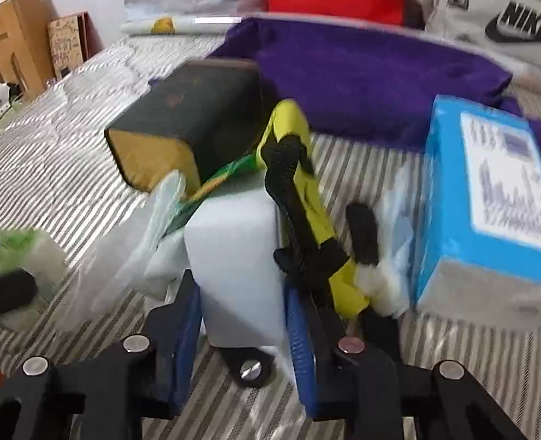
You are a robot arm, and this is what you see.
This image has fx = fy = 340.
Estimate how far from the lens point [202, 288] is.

11.0 centimetres

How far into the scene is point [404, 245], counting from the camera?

21.2 centimetres

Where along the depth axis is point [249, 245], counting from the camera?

10.6 centimetres

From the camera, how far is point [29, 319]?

12.9 centimetres

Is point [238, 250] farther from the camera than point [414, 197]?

no

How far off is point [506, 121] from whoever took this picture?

20.7 centimetres

